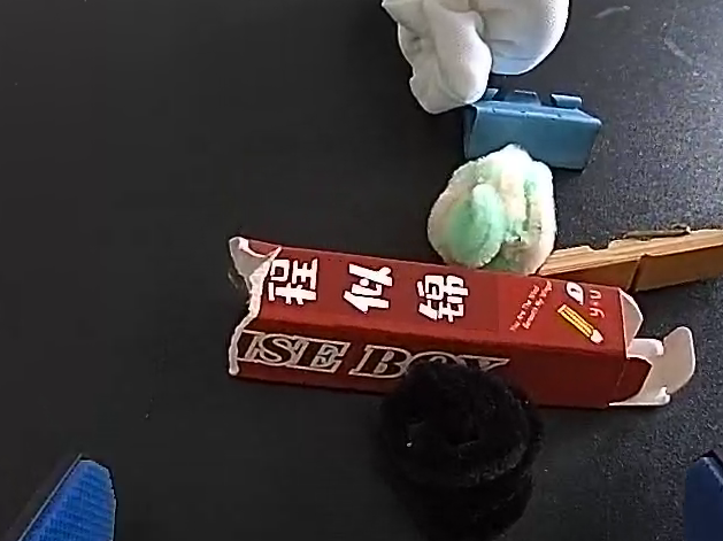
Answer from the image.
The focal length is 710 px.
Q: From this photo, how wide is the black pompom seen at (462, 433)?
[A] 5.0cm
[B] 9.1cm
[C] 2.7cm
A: [C]
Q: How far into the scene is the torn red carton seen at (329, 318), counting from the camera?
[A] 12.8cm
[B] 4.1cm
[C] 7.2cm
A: [A]
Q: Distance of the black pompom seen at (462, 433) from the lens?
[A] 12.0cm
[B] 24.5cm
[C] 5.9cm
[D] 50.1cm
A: [A]
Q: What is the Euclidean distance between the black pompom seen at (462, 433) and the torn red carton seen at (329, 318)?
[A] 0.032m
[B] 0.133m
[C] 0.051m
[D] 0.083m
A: [A]
